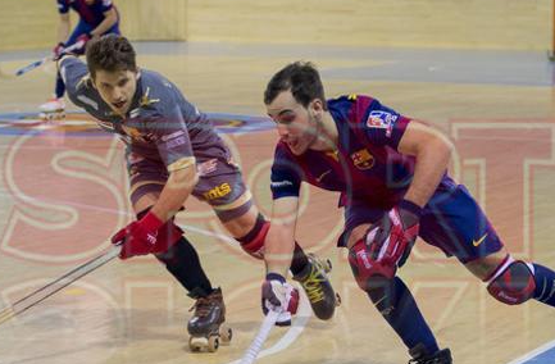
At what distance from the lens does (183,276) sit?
21.5 feet

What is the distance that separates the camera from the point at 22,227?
917 centimetres

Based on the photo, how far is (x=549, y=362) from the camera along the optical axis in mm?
5942

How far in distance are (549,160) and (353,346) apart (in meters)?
6.01

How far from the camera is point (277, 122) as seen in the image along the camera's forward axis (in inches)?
197

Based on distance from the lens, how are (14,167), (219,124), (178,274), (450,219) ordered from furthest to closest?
(219,124) > (14,167) > (178,274) > (450,219)

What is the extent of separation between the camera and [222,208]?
21.3ft

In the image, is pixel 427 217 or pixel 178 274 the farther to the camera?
pixel 178 274

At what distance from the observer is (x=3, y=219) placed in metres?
9.43

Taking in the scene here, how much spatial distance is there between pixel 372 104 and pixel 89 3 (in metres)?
10.1

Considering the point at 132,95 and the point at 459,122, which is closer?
the point at 132,95

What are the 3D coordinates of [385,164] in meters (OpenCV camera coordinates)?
(0.42, -0.07, 5.28)

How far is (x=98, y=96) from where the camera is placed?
20.5 ft

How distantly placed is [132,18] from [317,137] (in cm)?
2255

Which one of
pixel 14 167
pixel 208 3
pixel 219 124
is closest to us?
pixel 14 167

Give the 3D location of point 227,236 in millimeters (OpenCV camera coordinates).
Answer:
(-328, 358, 8972)

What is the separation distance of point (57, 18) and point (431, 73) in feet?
30.4

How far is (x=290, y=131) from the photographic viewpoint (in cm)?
502

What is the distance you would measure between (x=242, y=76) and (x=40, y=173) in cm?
839

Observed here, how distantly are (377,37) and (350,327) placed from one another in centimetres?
1953

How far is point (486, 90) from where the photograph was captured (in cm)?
1760

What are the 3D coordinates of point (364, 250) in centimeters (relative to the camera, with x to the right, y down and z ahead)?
(33, 26, 511)

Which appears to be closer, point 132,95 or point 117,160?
point 132,95
